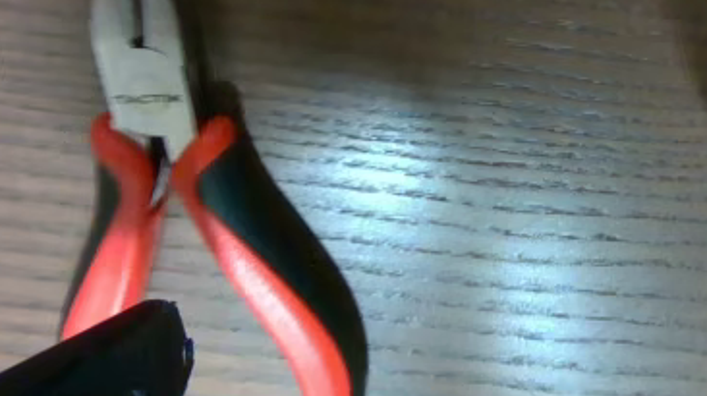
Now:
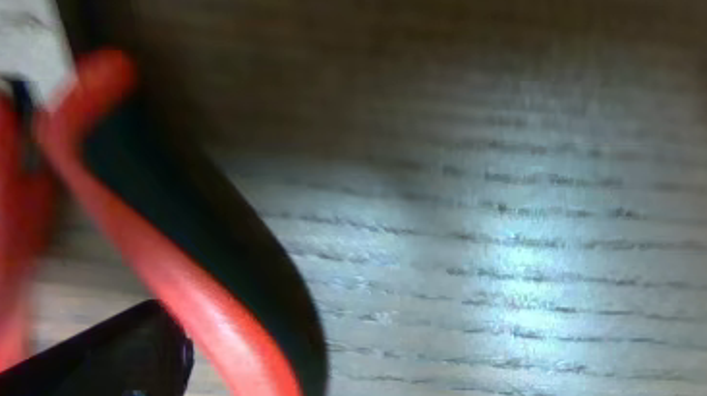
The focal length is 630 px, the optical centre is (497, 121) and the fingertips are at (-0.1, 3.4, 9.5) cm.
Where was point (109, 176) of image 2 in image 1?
[216, 209]
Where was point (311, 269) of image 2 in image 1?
[358, 282]
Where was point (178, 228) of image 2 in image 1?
[262, 249]
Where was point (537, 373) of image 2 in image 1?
[538, 369]
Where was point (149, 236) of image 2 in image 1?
[242, 254]
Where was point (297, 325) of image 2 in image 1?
[346, 327]
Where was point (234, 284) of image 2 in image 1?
[301, 292]
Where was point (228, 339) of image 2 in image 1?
[295, 336]
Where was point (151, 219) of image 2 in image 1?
[245, 241]
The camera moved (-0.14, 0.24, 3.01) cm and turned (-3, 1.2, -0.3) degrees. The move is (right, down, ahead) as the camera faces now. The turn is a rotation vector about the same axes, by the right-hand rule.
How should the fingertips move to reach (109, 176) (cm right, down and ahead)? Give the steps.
Same point in image 1: (216, 209)
Lens distortion: small
Without the rotation = (216, 209) rotated by (3, -1.2, 0.3) degrees = (201, 175)
Parallax in x = 201 − 109 = 92 px
Pixels from centre = 201 − 497 = -296 px
Depth = (focal length × move right − pixels from centre × move ahead) / parallax = (630 × (-0.14) − (-296) × 3.01) / 92 = (-88.2 − (-890.96)) / 92 = 802.76 / 92 = 8.7 cm
Right of the camera = (x − centre x) × depth / focal length = (109 − 497) × 8.7 / 630 = -5.4 cm
Down from the camera = (y − centre y) × depth / focal length = (176 − 121) × 8.7 / 630 = 0.8 cm
From the fingertips = (right, down, depth) − fingertips = (-5.4, 0.8, 8.7) − (-0.1, 3.4, 9.5) = (-5.3, -2.6, -0.8) cm
Between the fingers? no
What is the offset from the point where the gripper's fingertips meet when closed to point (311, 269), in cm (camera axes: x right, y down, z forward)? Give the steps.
Same point in image 1: (358, 282)
Lens distortion: small
Without the rotation = (358, 282) rotated by (3, -1.2, 0.3) degrees = (345, 247)
Parallax in x = 345 − 311 = 34 px
Pixels from centre = 345 − 497 = -152 px
Depth = (focal length × move right − pixels from centre × move ahead) / parallax = (630 × (-0.14) − (-152) × 3.01) / 34 = (-88.2 − (-457.52)) / 34 = 369.32 / 34 = 10.9 cm
Right of the camera = (x − centre x) × depth / focal length = (311 − 497) × 10.9 / 630 = -3.2 cm
Down from the camera = (y − centre y) × depth / focal length = (269 − 121) × 10.9 / 630 = 2.6 cm
From the fingertips = (right, down, depth) − fingertips = (-3.2, 2.6, 10.9) − (-0.1, 3.4, 9.5) = (-3.1, -0.8, 1.4) cm
Between the fingers? no
